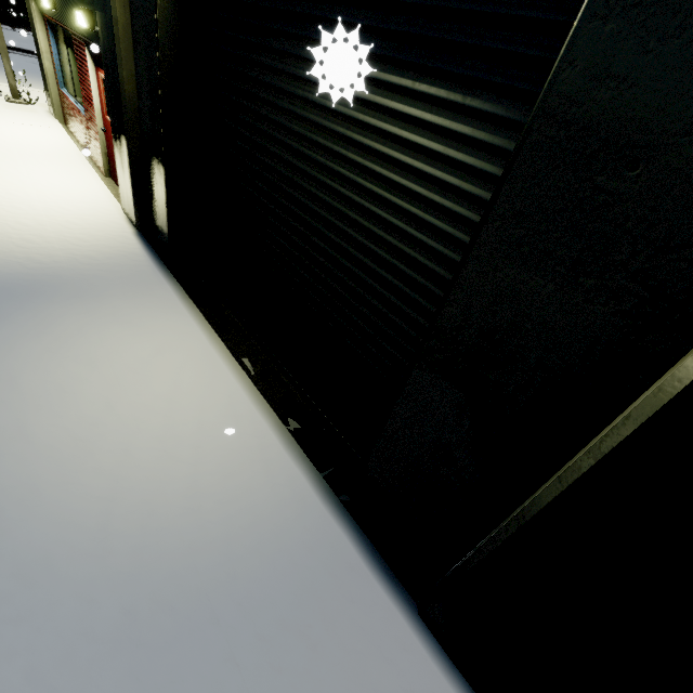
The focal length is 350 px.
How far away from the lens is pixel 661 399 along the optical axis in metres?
1.28

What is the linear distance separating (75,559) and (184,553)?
0.71m

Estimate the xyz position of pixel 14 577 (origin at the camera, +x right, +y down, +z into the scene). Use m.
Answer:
(-2.18, 1.52, 2.27)

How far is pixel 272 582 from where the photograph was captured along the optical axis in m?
2.62

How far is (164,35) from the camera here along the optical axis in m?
4.23

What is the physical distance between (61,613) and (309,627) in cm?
159

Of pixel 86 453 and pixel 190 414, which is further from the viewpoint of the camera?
pixel 190 414

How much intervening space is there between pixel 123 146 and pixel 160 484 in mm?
5583

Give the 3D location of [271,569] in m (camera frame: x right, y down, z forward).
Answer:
(-0.58, 1.72, 2.68)

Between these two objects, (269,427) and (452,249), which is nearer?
(452,249)

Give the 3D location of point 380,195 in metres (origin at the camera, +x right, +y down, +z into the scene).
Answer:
(0.26, -1.17, 2.68)

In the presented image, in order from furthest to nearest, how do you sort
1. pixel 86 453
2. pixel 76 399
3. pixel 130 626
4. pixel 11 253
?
pixel 11 253 → pixel 76 399 → pixel 86 453 → pixel 130 626

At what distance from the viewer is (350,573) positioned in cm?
280

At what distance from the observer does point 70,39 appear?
801cm

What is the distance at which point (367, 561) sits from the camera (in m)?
2.91

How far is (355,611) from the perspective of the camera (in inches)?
102

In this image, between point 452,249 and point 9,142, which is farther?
point 9,142

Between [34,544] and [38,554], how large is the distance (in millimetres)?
91

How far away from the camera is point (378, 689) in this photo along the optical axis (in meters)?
2.29

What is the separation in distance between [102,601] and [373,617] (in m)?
1.87

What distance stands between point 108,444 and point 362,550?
243cm

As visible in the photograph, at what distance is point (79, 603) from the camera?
2.25m

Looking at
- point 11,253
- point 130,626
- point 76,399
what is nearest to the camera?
point 130,626
